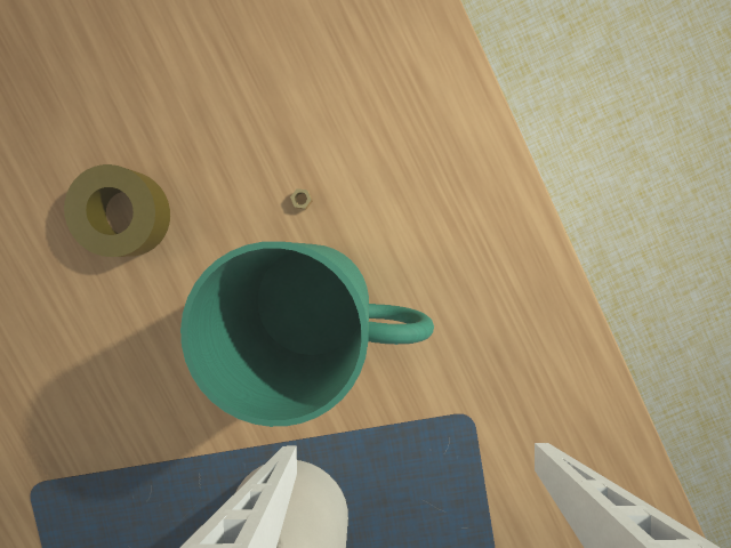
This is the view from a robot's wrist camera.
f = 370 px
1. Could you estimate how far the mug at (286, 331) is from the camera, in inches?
10.6 inches
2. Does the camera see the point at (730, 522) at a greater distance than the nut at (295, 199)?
Yes
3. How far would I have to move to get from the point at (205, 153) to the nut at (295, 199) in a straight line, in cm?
7.3 centimetres
